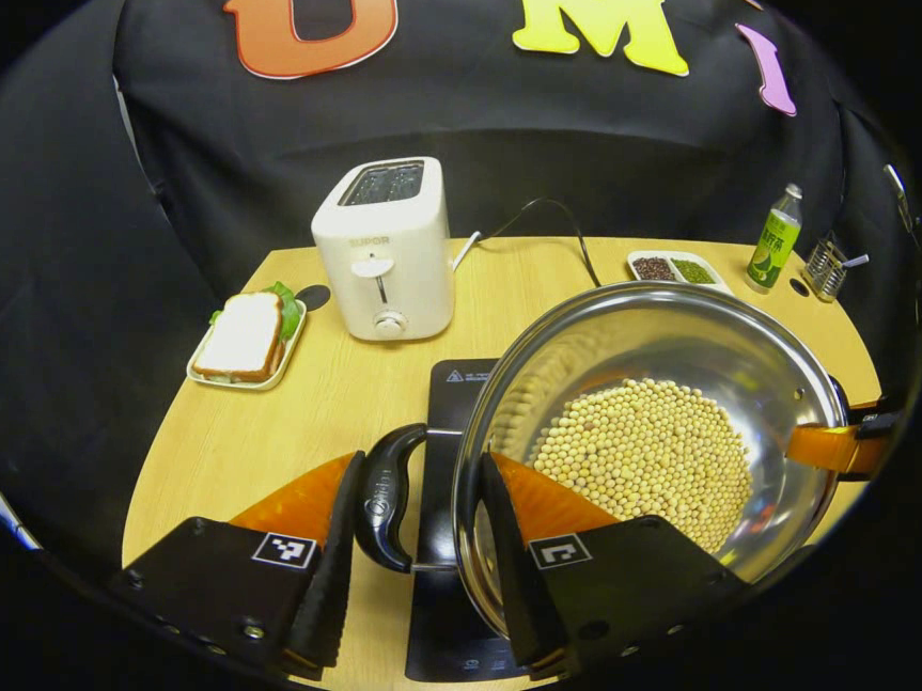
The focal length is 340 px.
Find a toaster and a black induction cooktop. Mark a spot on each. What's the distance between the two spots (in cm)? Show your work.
Toaster: pixel (385, 247), depth ≈ 27.4 cm
Black induction cooktop: pixel (452, 392), depth ≈ 25.8 cm
Offset across the image ≈ 14.2 cm
Depth offset = 27.4 - 25.8 = 1.6 cm
Straight-line distance = sqrt(offset across the image^2 + depth offset^2) = sqrt(14.2^2 + 1.6^2) = 14.3 cm
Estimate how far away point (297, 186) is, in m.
0.51
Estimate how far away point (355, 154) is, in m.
0.48
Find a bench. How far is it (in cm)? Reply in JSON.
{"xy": [244, 435], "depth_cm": 27.5}
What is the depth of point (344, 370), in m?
0.34
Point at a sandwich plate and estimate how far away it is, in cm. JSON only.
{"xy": [290, 344], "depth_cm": 34.8}
